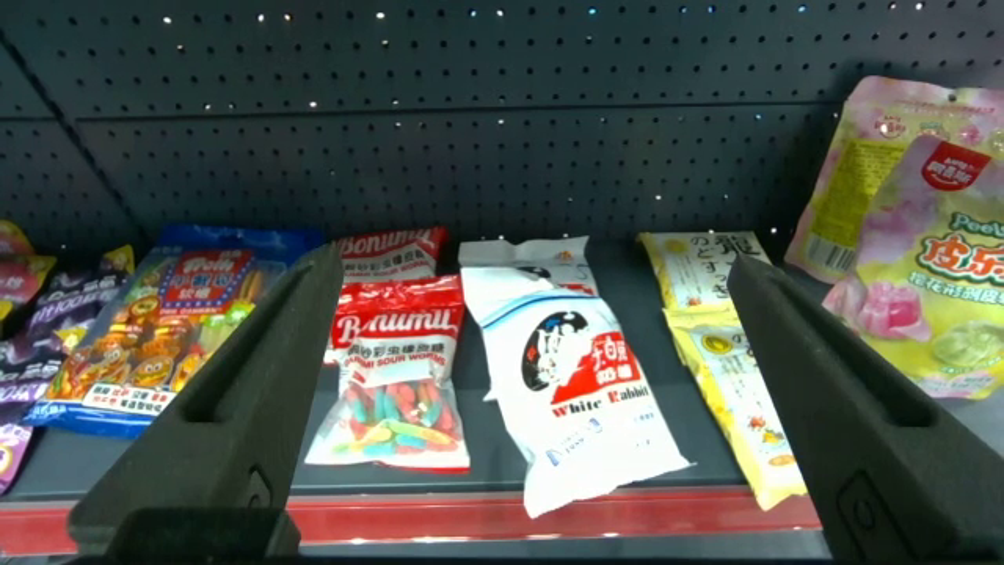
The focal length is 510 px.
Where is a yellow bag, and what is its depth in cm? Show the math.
Location: (730, 361)
Opposite edges: (699, 313), (777, 502)
Apparent size = √((777 - 699)² + (502 - 313)²) = 204 px
Physical size ≈ 18.1 cm
Depth = focal length × physical size / apparent size = 510 × 18.1 / 204 = 45.2 cm
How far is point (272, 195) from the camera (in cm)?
54.3
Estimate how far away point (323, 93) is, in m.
0.466
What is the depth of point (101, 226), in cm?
56.5
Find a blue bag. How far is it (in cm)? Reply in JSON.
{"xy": [157, 320], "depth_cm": 46.3}
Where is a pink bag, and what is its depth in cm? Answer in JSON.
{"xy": [920, 220], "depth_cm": 40.6}
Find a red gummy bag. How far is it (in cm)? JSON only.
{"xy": [392, 377], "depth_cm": 43.4}
